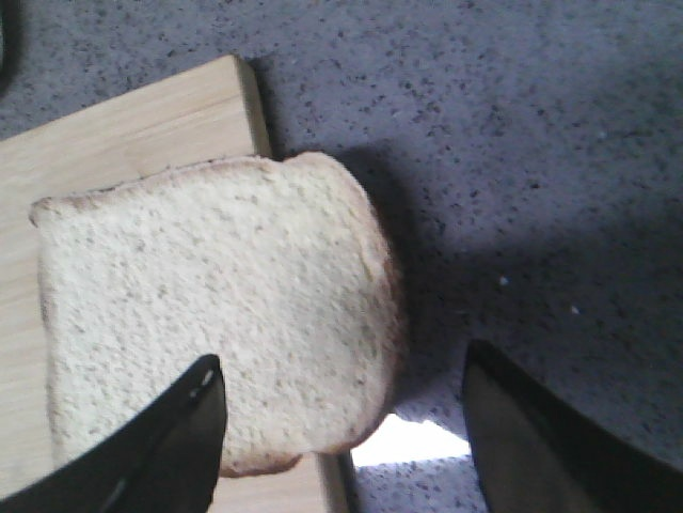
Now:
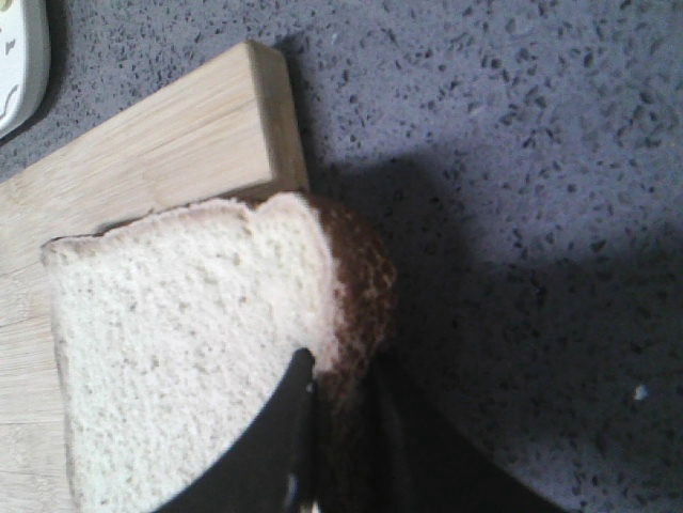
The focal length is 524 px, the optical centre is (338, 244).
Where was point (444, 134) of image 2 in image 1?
[376, 128]
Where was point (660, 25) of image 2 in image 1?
[501, 69]
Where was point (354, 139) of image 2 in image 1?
[310, 131]
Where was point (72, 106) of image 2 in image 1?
[22, 102]
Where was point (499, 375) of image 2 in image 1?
[417, 282]
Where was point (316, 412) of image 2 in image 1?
on the gripper
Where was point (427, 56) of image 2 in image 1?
[363, 78]
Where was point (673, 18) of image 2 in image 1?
[508, 66]
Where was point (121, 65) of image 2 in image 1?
[86, 70]
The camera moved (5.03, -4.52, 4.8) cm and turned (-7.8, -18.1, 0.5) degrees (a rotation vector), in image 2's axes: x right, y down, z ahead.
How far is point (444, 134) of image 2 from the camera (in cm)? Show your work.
Same point in image 1: (376, 128)
Lens distortion: small
With the camera's turn undone = (376, 128) rotated by (7.8, 18.1, -0.5) degrees = (557, 36)
Shift in x = 557 − 444 = 113 px
Pixels from centre = 557 − 338 = 219 px
Depth = (focal length × move right − pixels from centre × move ahead) ÷ shift = (524 × 5.03 − 219 × 4.8) ÷ 113 = (2635.72 − 1051.2) ÷ 113 = 1584.52 ÷ 113 = 14.0 cm
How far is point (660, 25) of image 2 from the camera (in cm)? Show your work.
Same point in image 1: (501, 69)
Lens distortion: small
With the camera's turn undone = (501, 69) rotated by (7.8, 18.1, -0.5) degrees = (727, -58)
Shift in y = -58 − 25 = -83 px
Pixels from centre = -58 − 244 = -302 px
Depth = (focal length × move down − pixels from centre × move ahead) ÷ shift = (524 × (-4.52) − (-302) × 4.8) ÷ (-83) = (-2368.48 − (-1449.6)) ÷ (-83) = -918.88 ÷ (-83) = 11.1 cm
